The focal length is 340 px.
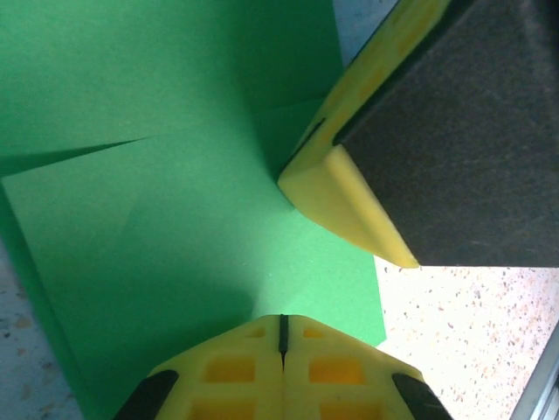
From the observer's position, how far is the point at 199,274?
0.088 m

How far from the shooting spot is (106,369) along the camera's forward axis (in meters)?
0.078

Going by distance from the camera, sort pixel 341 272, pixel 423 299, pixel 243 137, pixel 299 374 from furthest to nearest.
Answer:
pixel 423 299, pixel 341 272, pixel 243 137, pixel 299 374

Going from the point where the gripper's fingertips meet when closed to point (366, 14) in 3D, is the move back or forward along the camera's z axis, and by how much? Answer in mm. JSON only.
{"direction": "forward", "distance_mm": 19}

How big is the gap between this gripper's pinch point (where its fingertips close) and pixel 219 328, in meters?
0.018

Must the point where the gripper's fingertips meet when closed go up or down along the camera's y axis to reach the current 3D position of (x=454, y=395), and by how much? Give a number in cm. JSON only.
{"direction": "down", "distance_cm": 6.0}

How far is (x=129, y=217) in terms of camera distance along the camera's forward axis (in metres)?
0.077

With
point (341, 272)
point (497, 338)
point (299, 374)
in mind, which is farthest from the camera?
point (497, 338)

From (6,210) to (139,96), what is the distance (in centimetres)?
3.5

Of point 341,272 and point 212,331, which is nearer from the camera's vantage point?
point 212,331

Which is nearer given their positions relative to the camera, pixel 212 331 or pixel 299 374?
pixel 299 374

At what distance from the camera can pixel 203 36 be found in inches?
3.28

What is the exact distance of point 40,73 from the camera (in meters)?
0.066

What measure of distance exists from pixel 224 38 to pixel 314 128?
0.032 meters

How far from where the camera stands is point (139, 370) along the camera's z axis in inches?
3.22

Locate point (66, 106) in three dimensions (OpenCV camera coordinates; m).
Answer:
(-0.043, -0.021, 0.068)

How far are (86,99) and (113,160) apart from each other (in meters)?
0.013

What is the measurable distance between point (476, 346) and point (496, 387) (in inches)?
1.70

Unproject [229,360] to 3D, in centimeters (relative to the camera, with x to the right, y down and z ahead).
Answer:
(-1.0, 3.1, 7.0)

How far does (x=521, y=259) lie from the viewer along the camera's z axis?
6.6cm

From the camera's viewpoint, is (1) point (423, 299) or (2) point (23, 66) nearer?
(2) point (23, 66)

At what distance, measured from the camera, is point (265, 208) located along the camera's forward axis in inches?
3.83

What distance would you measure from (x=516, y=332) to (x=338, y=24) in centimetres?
20.8

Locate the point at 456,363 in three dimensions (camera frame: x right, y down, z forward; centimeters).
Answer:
(8.9, 7.7, 16.8)

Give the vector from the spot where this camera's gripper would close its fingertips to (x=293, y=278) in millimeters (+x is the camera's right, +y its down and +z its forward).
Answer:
(3, -13, 13)

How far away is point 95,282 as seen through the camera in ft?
0.243

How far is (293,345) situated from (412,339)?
0.095 m
